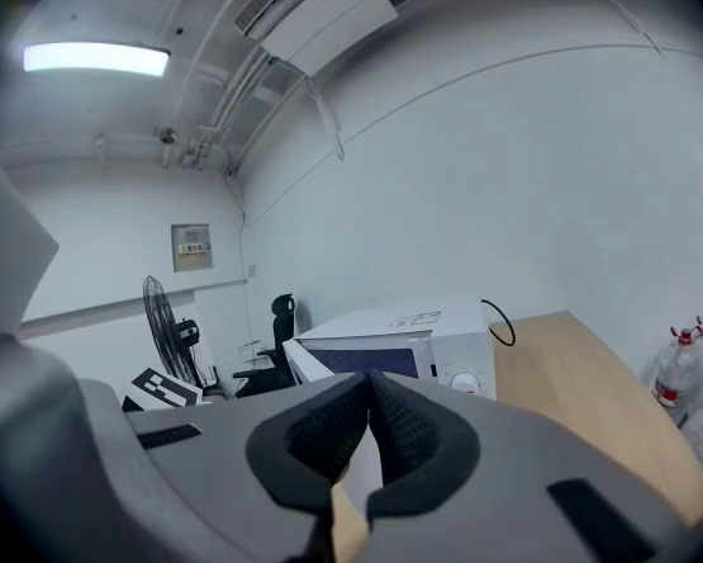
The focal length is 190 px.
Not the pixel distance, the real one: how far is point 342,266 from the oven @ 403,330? 1.20 m
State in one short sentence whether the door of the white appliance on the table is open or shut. The white appliance's door is open.
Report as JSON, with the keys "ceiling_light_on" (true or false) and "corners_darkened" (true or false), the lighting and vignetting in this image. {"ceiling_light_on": true, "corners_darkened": true}
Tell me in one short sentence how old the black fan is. I can't tell the fan's age from this photo.
